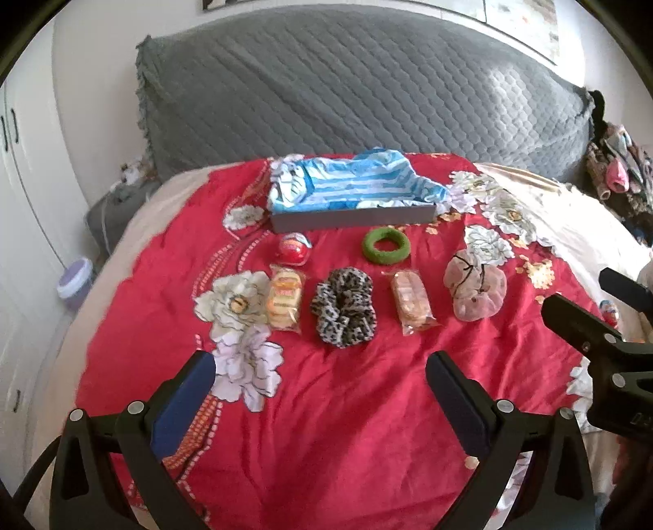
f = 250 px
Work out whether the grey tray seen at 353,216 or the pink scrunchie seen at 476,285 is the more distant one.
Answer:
Probably the grey tray.
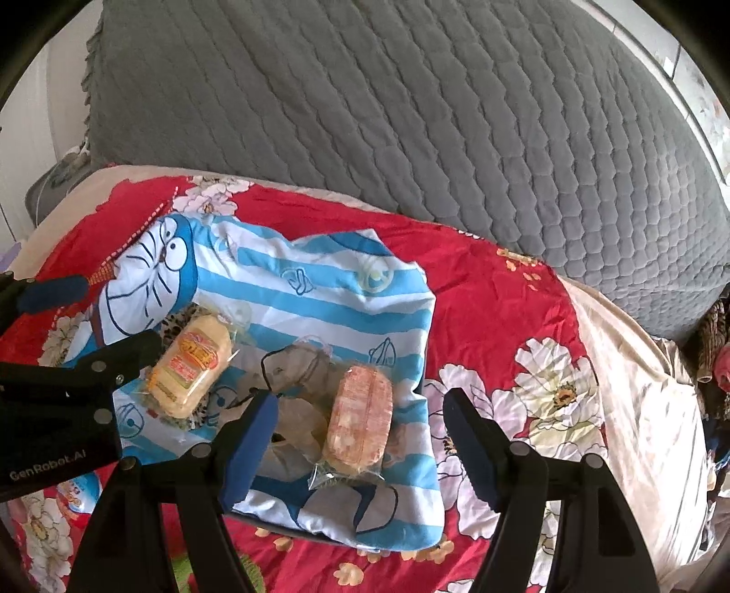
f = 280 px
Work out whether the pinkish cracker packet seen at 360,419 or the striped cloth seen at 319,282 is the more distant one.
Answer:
Probably the striped cloth.
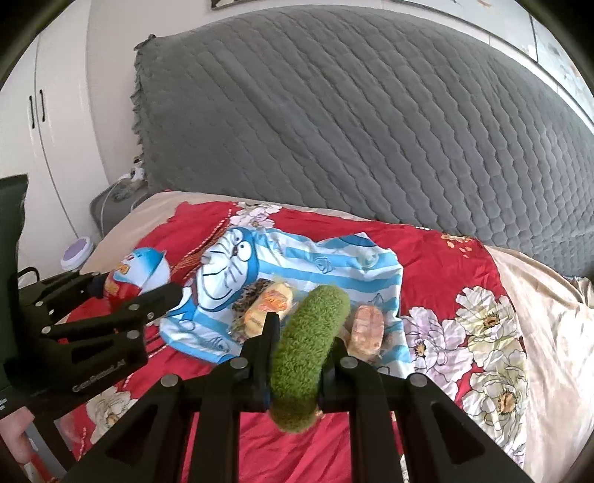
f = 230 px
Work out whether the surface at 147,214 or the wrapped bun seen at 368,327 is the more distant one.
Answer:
Probably the surface at 147,214.
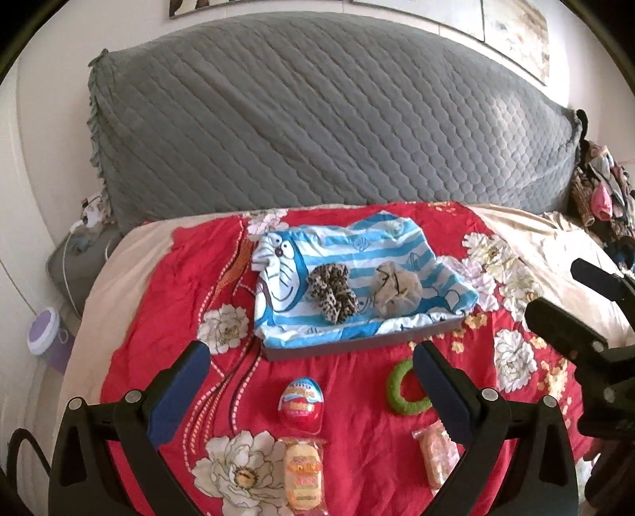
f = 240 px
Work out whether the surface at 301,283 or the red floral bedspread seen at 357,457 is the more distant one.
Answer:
Probably the surface at 301,283.
